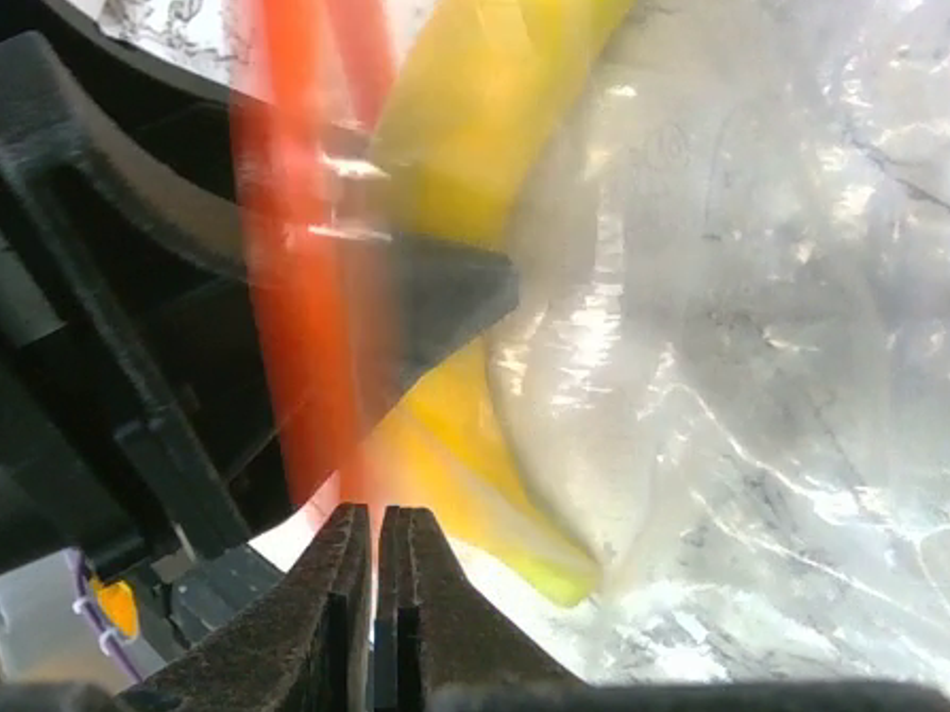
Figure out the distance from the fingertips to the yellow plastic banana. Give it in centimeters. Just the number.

9.8

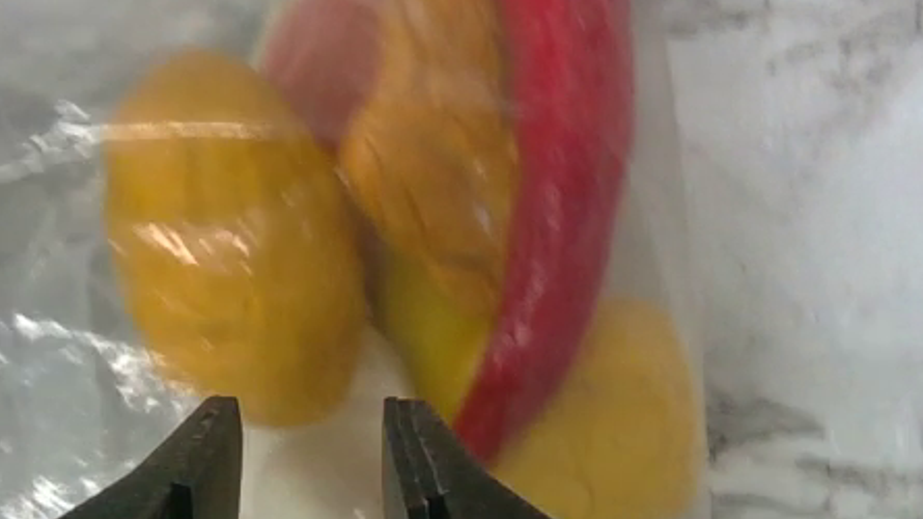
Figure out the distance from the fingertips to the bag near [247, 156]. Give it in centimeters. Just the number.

7.0

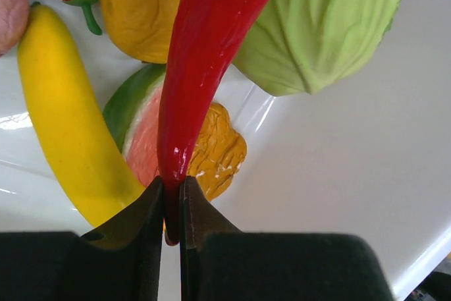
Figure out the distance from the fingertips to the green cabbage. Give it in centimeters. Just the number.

9.6

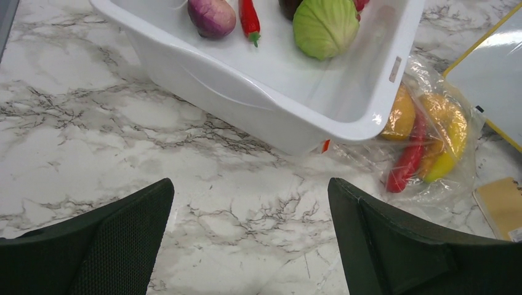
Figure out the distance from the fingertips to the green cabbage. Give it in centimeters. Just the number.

31.9

